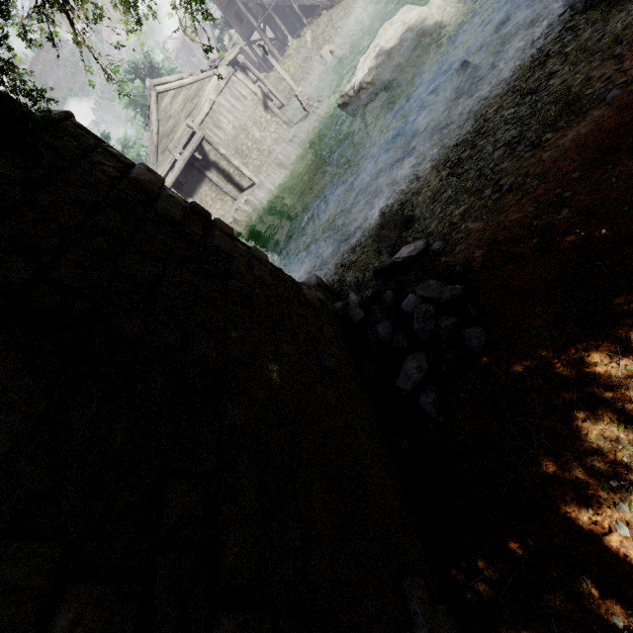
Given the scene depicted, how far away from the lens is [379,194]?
39.4ft

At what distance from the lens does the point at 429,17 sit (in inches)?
595

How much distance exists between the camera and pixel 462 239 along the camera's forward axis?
648cm

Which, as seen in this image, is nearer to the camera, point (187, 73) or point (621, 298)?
point (621, 298)

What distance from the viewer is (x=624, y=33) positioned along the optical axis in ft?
19.9

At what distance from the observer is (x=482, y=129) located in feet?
27.8

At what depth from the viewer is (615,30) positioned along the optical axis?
20.8 ft

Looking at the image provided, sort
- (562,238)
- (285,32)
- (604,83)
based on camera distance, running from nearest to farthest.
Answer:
(562,238) → (604,83) → (285,32)

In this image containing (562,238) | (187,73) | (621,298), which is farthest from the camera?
(187,73)

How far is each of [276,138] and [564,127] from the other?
77.0 feet

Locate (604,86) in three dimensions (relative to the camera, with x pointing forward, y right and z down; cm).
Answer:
(564, 513, -410)

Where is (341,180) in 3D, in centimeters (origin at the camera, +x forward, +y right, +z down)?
(1628, 130, -700)

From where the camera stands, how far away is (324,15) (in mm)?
28344

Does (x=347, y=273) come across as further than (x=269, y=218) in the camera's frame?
No

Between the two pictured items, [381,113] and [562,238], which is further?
[381,113]

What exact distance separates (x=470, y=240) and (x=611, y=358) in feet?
11.0

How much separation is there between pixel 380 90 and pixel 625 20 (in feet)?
39.3

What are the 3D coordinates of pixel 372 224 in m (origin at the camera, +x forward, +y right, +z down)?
(10.98, 1.94, -3.21)

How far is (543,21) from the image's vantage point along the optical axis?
930cm

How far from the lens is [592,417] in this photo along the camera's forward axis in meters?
3.47

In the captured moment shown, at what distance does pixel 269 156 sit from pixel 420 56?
13483mm

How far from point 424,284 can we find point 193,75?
25097mm

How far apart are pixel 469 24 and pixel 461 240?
14.2m
